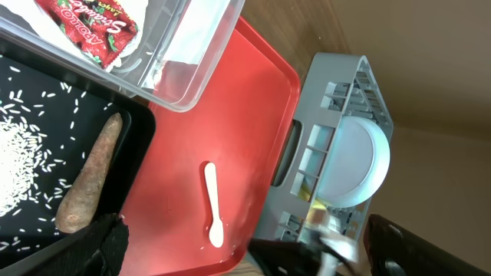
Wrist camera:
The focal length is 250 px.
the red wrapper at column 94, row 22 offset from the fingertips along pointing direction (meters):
0.166
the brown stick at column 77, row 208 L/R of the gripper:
left
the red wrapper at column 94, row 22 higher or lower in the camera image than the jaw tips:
higher
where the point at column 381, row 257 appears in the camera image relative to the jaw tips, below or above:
below
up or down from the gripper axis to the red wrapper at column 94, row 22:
up
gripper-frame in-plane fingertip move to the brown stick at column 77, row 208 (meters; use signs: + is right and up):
(-0.161, -0.092)
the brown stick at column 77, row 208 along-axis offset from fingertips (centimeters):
11.2
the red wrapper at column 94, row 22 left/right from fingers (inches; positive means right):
-5.2
